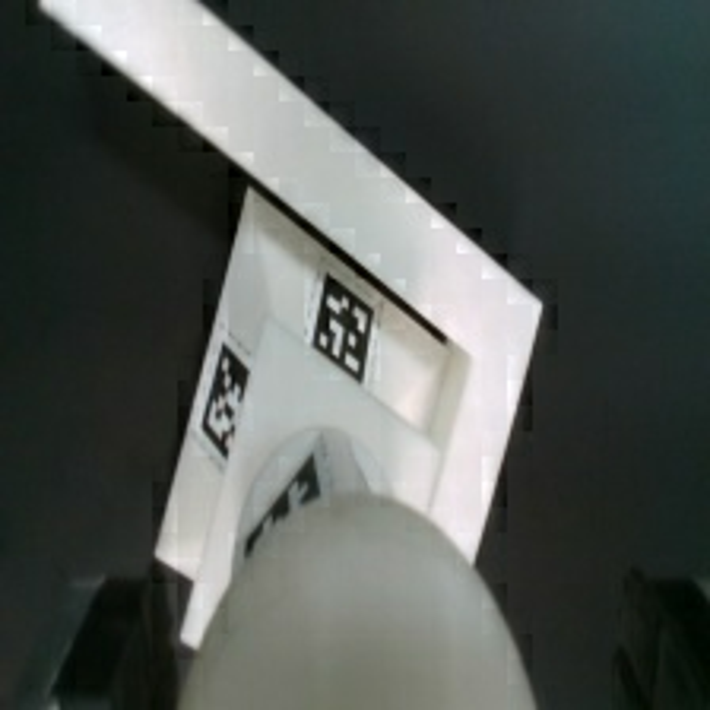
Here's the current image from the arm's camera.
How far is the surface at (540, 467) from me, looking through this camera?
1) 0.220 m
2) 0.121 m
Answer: 1)
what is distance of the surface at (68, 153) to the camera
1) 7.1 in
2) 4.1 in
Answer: 1)
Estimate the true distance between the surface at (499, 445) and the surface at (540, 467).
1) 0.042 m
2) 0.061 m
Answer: 1)
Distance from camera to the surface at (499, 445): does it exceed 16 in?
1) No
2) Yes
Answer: 1)
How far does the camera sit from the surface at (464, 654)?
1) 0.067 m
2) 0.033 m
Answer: 1)
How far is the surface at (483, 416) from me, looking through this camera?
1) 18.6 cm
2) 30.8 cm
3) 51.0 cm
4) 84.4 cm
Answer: 1)
